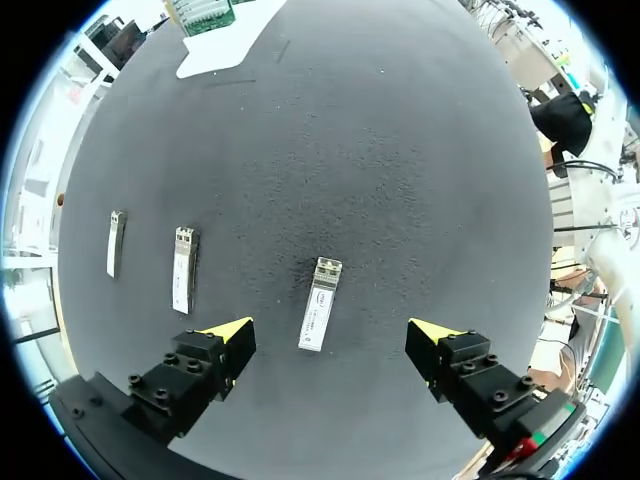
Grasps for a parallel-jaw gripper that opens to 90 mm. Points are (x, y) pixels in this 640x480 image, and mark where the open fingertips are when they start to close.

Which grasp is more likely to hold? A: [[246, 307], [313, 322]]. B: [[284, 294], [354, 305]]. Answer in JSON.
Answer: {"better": "B", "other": "finger_hits_object"}

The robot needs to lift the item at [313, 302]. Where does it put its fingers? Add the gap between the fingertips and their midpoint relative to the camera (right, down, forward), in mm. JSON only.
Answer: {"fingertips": [[289, 298], [349, 311]], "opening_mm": 37, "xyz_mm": [-6, 36, 122]}

